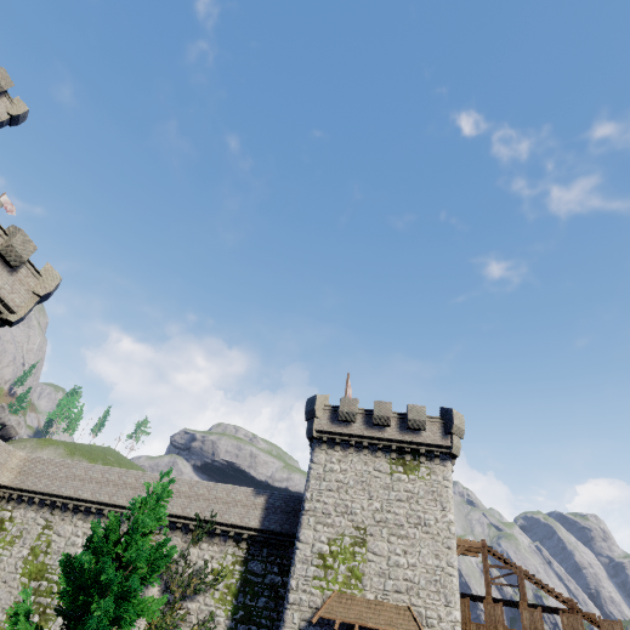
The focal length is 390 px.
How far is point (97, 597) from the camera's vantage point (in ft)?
29.6

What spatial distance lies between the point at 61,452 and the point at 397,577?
226 ft

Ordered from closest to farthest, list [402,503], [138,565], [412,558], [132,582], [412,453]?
1. [132,582]
2. [138,565]
3. [412,558]
4. [402,503]
5. [412,453]

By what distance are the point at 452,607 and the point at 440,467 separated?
25.3 feet

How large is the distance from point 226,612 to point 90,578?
20.6 meters

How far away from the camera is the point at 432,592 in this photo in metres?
22.7

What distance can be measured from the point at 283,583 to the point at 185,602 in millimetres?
6484

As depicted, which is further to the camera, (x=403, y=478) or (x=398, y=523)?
(x=403, y=478)

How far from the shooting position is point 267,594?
25849 mm

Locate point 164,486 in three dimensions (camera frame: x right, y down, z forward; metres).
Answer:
(-4.47, 5.10, 11.82)

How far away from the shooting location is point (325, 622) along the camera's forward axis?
73.1ft

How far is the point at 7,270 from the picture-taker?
22.0 metres

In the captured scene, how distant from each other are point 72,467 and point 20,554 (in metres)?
6.09

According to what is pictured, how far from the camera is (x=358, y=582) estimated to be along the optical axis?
2333 cm

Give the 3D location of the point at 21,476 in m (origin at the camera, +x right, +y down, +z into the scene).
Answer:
(-23.63, 12.99, 32.03)

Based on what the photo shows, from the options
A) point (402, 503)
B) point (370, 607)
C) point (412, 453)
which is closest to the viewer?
point (370, 607)

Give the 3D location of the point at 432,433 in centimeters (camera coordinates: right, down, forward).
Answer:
(857, 856, 2820)

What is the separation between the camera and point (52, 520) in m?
30.1

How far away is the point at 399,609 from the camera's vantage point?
22183 millimetres

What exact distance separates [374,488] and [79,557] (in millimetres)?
20720

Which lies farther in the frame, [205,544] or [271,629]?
[205,544]

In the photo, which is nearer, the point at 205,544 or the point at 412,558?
the point at 412,558

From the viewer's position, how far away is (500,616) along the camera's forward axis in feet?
77.1
